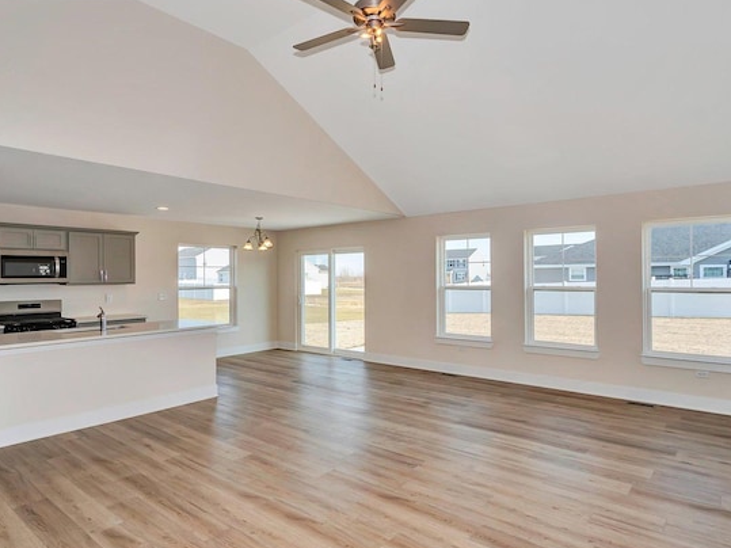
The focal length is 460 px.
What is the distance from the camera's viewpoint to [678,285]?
16.7 ft

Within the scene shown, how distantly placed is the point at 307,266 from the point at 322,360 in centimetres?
193

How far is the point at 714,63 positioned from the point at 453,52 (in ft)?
6.45

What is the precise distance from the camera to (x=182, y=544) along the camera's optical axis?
8.22ft

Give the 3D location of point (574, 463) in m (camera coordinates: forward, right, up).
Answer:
(3.53, 1.59, -1.44)

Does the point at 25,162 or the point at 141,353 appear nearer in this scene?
the point at 25,162

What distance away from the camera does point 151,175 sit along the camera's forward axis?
4.17 meters

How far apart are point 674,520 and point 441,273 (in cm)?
454

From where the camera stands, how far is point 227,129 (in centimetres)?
453

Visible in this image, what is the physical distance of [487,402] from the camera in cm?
521

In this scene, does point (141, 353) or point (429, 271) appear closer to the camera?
point (141, 353)

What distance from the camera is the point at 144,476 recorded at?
3335 millimetres

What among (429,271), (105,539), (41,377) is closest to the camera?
(105,539)

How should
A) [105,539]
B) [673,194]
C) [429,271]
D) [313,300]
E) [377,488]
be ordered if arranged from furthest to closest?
[313,300]
[429,271]
[673,194]
[377,488]
[105,539]

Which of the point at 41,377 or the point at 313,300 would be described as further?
the point at 313,300

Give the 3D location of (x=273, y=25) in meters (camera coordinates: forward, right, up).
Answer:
(4.08, -0.82, 2.21)

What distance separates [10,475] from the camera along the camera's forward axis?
3.36m

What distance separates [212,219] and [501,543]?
6159 mm

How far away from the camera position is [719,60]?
3452mm

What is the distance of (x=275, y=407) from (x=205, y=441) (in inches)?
43.8

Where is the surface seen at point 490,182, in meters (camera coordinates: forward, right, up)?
(5.73, 1.55, 1.14)

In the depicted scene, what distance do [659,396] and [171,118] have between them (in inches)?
226

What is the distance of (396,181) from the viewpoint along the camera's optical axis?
6211mm
